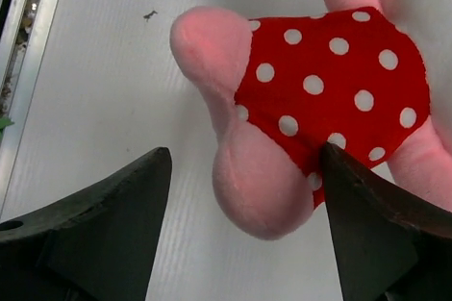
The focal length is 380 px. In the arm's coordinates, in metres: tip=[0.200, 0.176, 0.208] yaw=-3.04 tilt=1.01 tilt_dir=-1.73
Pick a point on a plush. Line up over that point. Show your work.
Plush: pixel (431, 75)
Spot straight below the gripper: (245, 153)
Error right in the picture ≈ 0.072 m
Error up in the picture ≈ 0.030 m
Picture right, in the arm's axes = (cos(yaw), sin(yaw)) = (cos(-3.04), sin(-3.04)) = (-0.995, -0.101)
Picture up, in the arm's axes = (-sin(yaw), cos(yaw)) = (0.101, -0.995)
Move = error right · picture right + error up · picture up = 0.072 · (-0.995, -0.101) + 0.030 · (0.101, -0.995) = (-0.069, -0.037) m
Goal = tip + move = (0.200, 0.176) + (-0.069, -0.037) = (0.131, 0.139) m
Length of the move = √((-0.069)² + (-0.037)²) = 0.078 m
Lined up before the move (within 0.02 m)? 0.078 ≥ 0.02, so no
